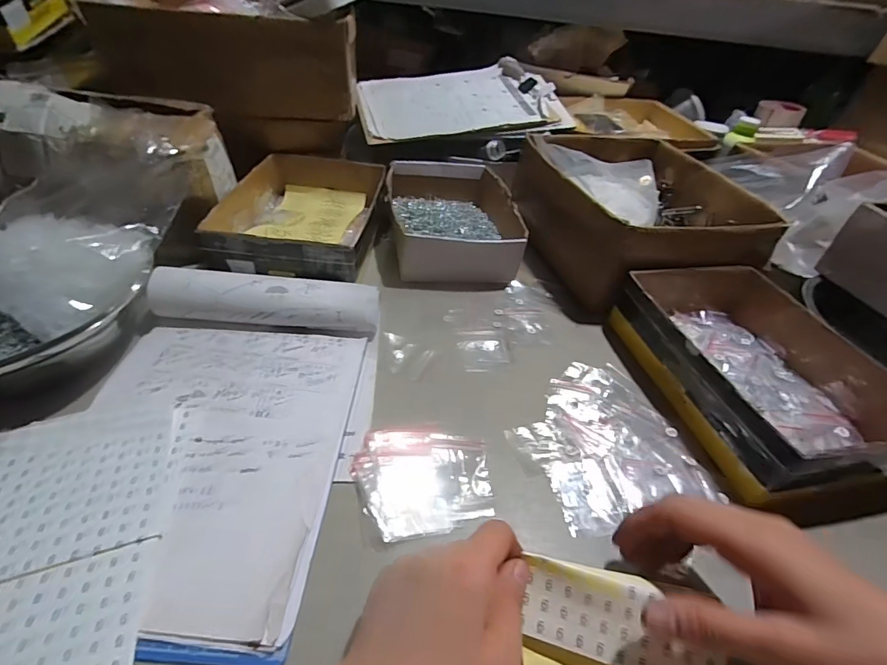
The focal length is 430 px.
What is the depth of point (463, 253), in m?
0.61
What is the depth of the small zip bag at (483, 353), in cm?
47.5
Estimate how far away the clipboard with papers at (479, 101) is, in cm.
77.7
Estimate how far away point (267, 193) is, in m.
0.56
